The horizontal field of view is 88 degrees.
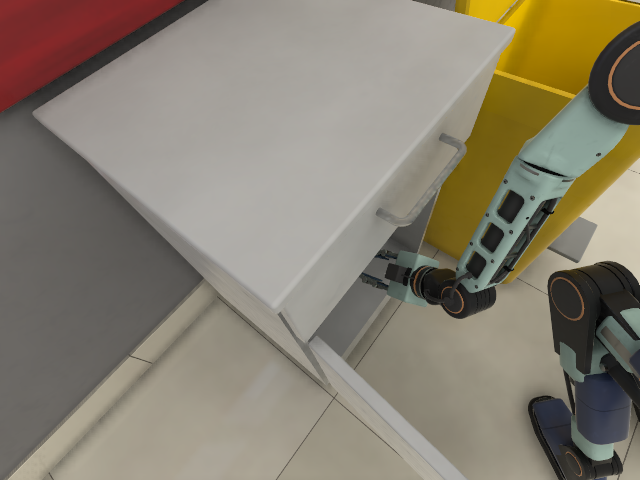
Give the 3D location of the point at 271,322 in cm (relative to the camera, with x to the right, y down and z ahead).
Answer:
(-7.2, 12.3, 49.6)

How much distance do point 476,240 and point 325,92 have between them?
29.2cm

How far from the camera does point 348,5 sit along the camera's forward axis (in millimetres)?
492

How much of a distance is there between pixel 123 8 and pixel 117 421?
38.29 inches

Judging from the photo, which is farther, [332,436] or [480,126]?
[332,436]

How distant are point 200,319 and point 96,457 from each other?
419 mm

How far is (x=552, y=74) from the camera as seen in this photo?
2.580 ft

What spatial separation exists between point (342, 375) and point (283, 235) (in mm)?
212

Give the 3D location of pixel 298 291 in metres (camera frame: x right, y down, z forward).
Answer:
(-0.020, 0.048, 0.308)

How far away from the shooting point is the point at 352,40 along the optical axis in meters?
0.446

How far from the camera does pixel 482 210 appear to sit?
818 millimetres

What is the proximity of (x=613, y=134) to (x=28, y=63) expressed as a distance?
675 millimetres

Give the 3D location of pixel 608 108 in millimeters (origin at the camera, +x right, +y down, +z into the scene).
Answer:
(274, -125, 317)

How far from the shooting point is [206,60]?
45.7cm

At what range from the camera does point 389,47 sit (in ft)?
1.412

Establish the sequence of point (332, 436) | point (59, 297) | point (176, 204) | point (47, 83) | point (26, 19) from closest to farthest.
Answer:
point (176, 204), point (26, 19), point (47, 83), point (59, 297), point (332, 436)

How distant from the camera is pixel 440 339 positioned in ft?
3.060

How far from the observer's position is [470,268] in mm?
507

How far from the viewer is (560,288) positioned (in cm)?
59.8

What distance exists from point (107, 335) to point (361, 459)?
0.681 meters

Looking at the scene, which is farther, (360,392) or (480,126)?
(480,126)

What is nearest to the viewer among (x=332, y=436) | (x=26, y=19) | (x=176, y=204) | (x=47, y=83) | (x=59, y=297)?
(x=176, y=204)

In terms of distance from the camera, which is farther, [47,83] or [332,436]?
[332,436]
